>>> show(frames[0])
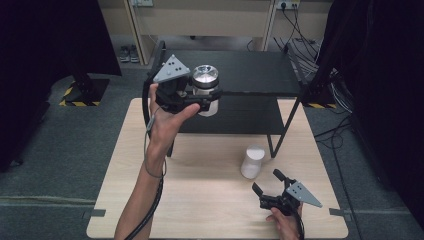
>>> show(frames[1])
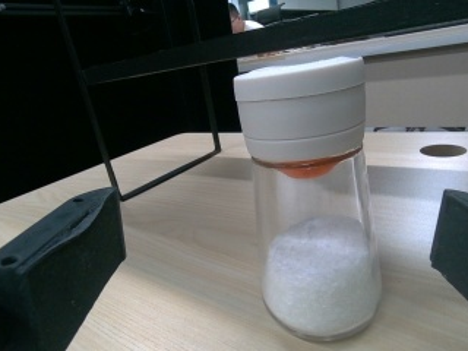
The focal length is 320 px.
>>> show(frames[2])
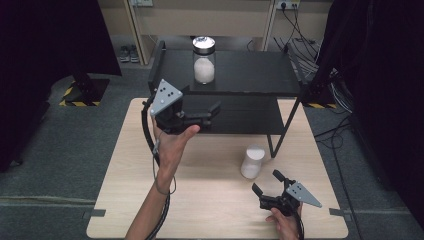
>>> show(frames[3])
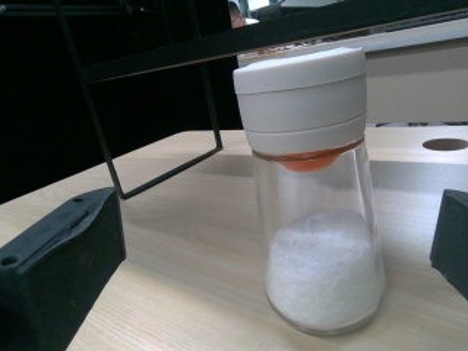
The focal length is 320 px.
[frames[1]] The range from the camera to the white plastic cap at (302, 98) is 118 millimeters.
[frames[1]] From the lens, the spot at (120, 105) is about 1449 millimeters away.
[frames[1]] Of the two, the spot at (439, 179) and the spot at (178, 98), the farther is the spot at (178, 98).
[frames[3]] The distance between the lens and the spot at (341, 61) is 117 millimeters.
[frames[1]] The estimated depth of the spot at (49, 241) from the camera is 66 millimeters.
